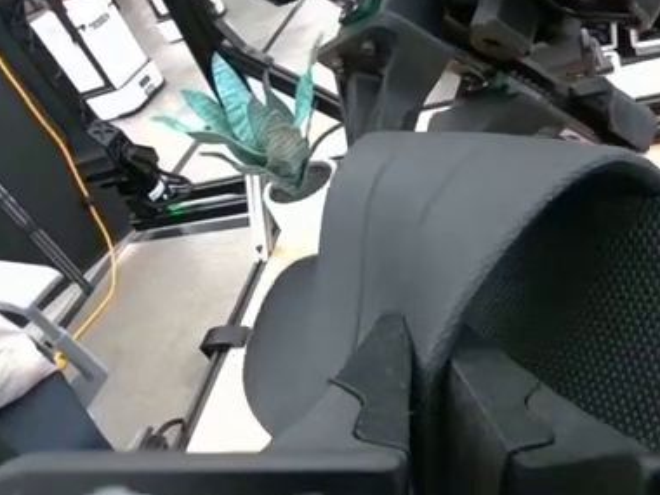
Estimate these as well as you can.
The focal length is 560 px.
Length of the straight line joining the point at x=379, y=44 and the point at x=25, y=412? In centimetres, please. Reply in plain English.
The actual distance between the point at x=379, y=44 and the point at x=25, y=412 is close to 139.7 centimetres.
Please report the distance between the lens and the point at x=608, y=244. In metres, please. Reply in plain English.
From the viewpoint of this photo, the point at x=608, y=244 is 0.123 metres away.
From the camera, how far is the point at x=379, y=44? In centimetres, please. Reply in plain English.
The distance between the lens and the point at x=379, y=44 is 18.8 centimetres.
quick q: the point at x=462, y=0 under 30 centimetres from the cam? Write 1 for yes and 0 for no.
1
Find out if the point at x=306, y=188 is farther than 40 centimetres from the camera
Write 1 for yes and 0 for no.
1
